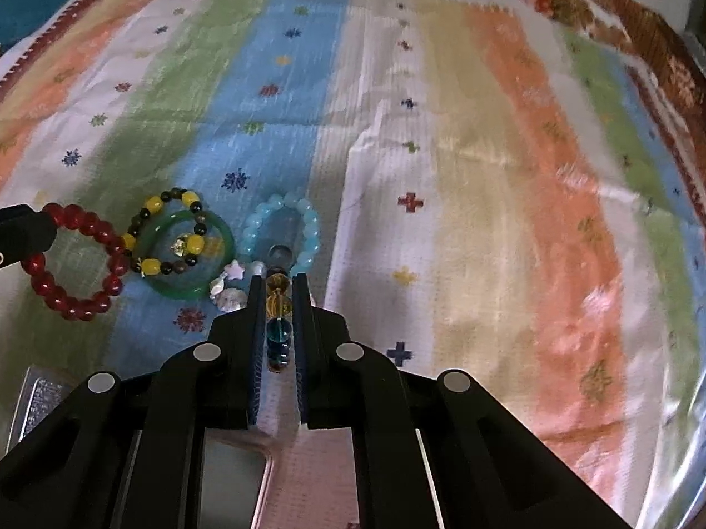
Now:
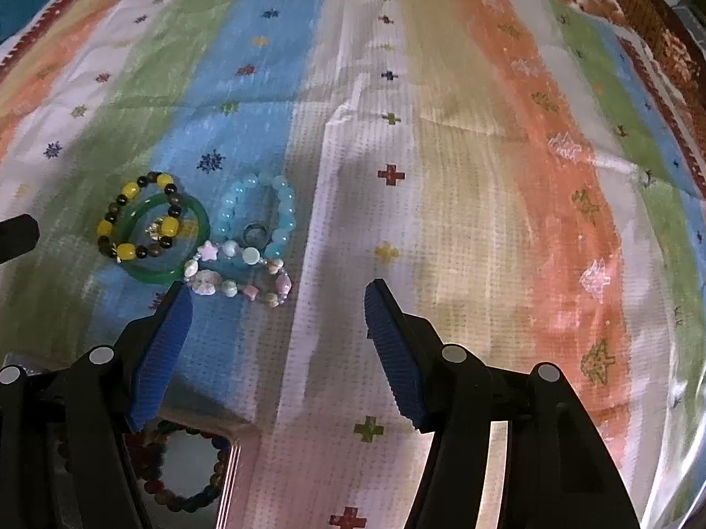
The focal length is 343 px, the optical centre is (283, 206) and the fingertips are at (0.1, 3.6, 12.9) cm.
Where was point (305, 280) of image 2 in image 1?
[328, 301]
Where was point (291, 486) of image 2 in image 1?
[310, 496]
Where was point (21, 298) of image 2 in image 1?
[38, 308]
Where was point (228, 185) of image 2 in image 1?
[253, 206]
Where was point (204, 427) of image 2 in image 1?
[242, 443]
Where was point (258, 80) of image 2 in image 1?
[281, 101]
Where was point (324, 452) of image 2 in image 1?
[342, 464]
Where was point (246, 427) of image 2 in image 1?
[270, 440]
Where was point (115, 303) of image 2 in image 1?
[138, 317]
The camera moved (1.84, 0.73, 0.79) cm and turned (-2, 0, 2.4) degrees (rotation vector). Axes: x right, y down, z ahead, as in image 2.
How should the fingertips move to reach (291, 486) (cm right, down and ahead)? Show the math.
In image 1: (310, 496)
Lens distortion: too large to triangulate
Depth ≈ 14.5 cm
Right of the camera ≈ 0.4 cm
Down from the camera ≈ 15.8 cm
Offset = (right, down, depth) - fingertips = (0.4, 15.8, 14.5) - (0.1, 3.6, 12.9) = (0.3, 12.2, 1.6) cm
Would the fingertips close on that exact spot? no
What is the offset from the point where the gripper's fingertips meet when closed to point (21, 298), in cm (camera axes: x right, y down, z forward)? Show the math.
In image 1: (38, 308)
Lens distortion: too large to triangulate
Depth ≈ 21.2 cm
Right of the camera ≈ -21.4 cm
Down from the camera ≈ 7.6 cm
Offset = (right, down, depth) - fingertips = (-21.4, 7.6, 21.2) - (0.1, 3.6, 12.9) = (-21.5, 4.0, 8.3) cm
Would the fingertips close on that exact spot? no
